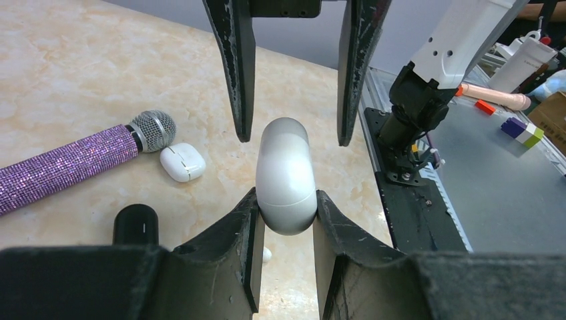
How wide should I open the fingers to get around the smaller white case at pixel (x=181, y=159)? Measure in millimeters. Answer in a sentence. The width across the smaller white case at pixel (x=181, y=159) works out to 43 mm.
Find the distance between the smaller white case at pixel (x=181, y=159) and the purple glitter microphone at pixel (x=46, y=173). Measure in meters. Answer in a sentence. As the crow flies, the smaller white case at pixel (x=181, y=159) to the purple glitter microphone at pixel (x=46, y=173) is 0.127 m.
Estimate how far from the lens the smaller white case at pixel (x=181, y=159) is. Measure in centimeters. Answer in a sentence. The smaller white case at pixel (x=181, y=159) is at a depth of 34.3 cm.
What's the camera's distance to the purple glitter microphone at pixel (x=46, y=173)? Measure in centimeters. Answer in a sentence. From where the picture was taken, the purple glitter microphone at pixel (x=46, y=173) is about 27.2 cm away.
